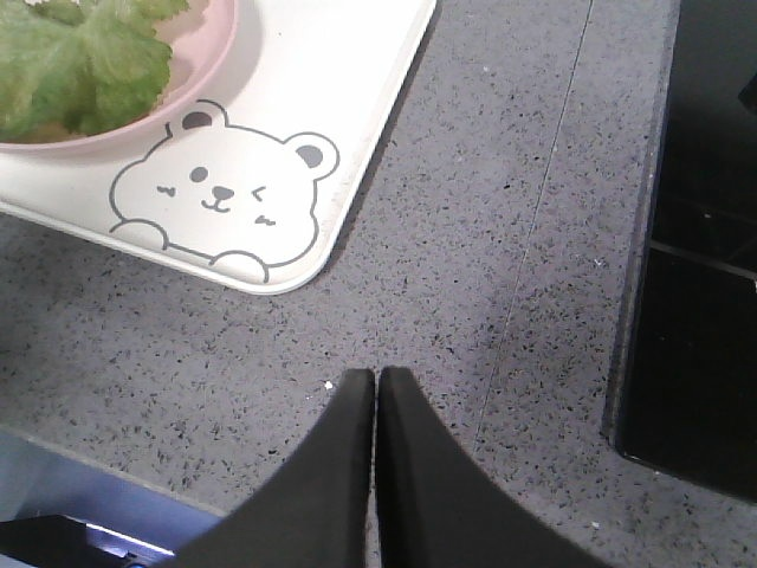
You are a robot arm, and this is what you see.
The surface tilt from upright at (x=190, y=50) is 87 degrees.
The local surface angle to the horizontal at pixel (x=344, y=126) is 1 degree.
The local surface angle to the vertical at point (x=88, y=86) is 58 degrees.
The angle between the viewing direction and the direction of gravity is 27 degrees.
